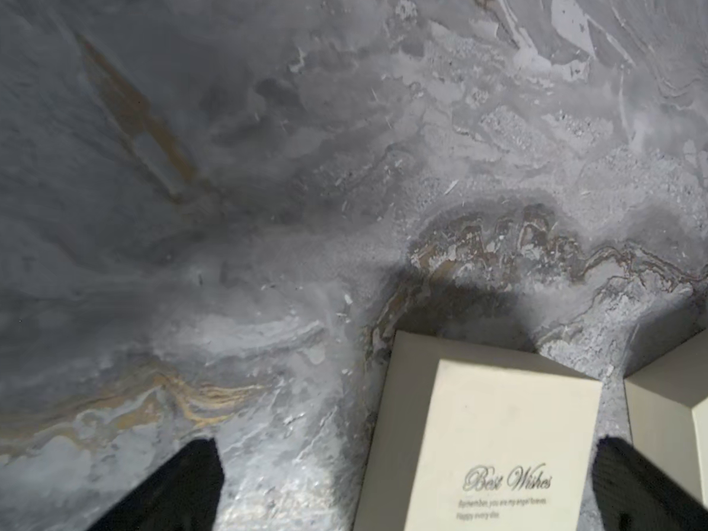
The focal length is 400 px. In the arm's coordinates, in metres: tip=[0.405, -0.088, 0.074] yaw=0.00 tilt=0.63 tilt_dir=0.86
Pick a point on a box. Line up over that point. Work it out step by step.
Box: at (484, 486)
Going straight down, the gripper lands at: (340, 379)
Error right in the picture: about 0.040 m
Error up in the picture: about -0.029 m
Picture right, in the arm's axes = (cos(yaw), sin(yaw)) = (cos(0.00), sin(0.00)) = (1.000, 0.000)
Picture up, in the arm's axes = (-sin(yaw), cos(yaw)) = (0.000, 1.000)
Move = error right * picture right + error up * picture up = 0.040 * (1.000, 0.000) + (-0.029) * (0.000, 1.000) = (0.040, -0.029) m
Target = tip + move = (0.405, -0.088) + (0.040, -0.029) = (0.445, -0.117) m
Distance to move = sqrt(0.040^2 + (-0.029)^2) = 0.049 m
Lined up already (within 0.02 m)? 0.049 >= 0.02, so no
